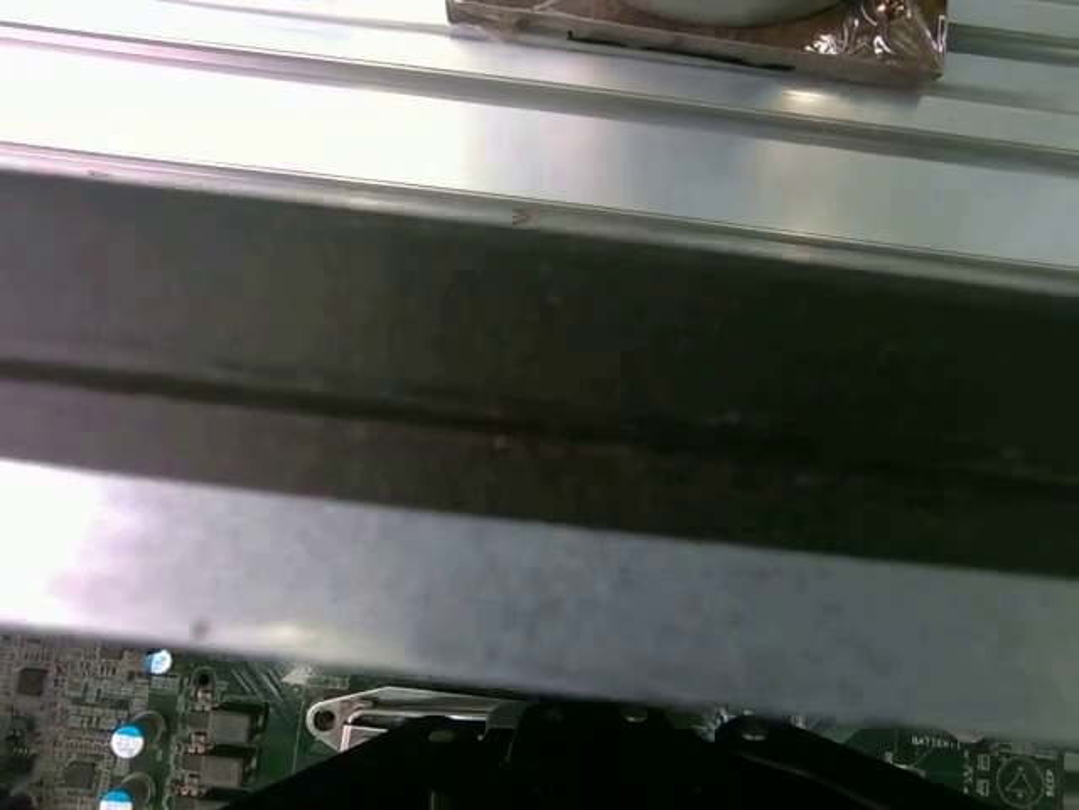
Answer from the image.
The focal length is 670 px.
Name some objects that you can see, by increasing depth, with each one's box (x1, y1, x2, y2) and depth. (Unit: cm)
1. green circuit board: [0, 634, 1066, 810]; 16.0 cm
2. clear plastic package: [447, 0, 947, 86]; 21.1 cm
3. silver metal rail: [0, 0, 1079, 292]; 21.7 cm

